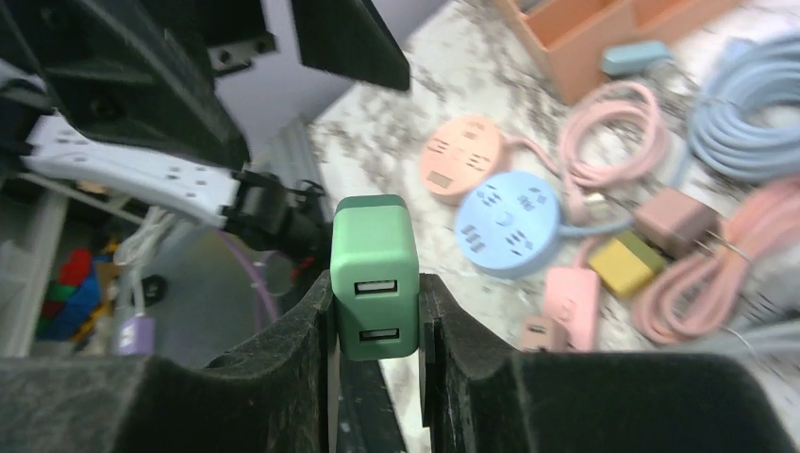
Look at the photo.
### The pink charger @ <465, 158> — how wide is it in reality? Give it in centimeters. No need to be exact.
approximately 11cm

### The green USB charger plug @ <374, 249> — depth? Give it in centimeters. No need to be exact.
approximately 12cm

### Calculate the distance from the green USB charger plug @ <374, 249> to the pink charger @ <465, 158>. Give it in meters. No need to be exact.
approximately 0.37m

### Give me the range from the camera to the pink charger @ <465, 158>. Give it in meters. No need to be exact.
approximately 0.47m

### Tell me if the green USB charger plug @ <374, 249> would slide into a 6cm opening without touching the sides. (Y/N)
Y

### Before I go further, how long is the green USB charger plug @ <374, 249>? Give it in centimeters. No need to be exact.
approximately 5cm

